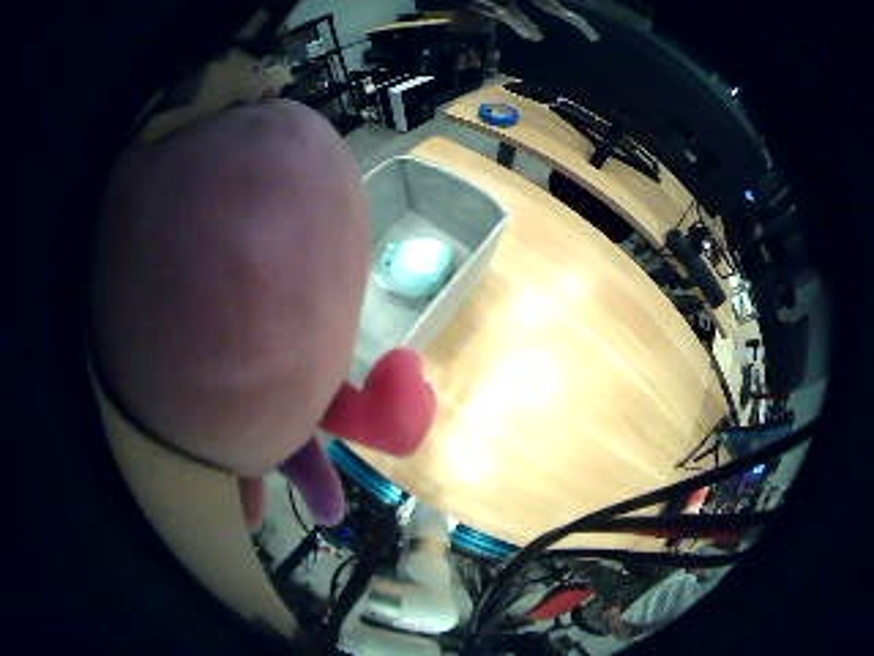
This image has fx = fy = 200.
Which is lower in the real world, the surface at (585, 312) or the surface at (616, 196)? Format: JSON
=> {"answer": "surface at (585, 312)"}
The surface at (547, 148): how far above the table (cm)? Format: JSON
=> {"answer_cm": 6.8}
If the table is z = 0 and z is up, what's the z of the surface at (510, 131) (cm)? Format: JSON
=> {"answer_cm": 6.8}
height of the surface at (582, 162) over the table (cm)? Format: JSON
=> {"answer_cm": 6.9}
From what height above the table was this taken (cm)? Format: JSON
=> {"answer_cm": 38.9}
